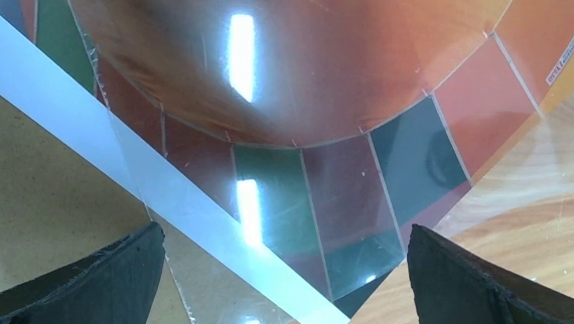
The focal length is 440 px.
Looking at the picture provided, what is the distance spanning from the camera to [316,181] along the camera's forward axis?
0.569ft

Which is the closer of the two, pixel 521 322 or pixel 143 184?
pixel 521 322

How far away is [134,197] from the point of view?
143 mm

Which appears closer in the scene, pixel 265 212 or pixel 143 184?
pixel 143 184

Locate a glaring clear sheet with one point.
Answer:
[229, 310]

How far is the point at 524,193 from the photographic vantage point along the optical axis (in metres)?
0.249

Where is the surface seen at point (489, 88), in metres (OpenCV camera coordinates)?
(0.091, -0.033, 0.198)

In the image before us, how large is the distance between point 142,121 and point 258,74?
4.0 centimetres

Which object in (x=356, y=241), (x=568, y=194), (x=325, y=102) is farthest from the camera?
(x=568, y=194)

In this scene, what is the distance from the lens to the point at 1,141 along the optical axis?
0.120 meters

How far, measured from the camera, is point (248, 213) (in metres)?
0.165

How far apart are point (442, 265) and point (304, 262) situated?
0.081 meters

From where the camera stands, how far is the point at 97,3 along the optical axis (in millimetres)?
119

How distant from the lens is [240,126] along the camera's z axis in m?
0.150

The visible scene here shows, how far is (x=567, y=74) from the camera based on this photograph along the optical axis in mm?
219

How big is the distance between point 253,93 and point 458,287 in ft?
0.287

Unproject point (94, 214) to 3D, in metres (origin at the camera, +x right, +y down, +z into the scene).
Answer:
(-0.062, 0.017, 0.139)

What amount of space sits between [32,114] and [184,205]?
0.180ft
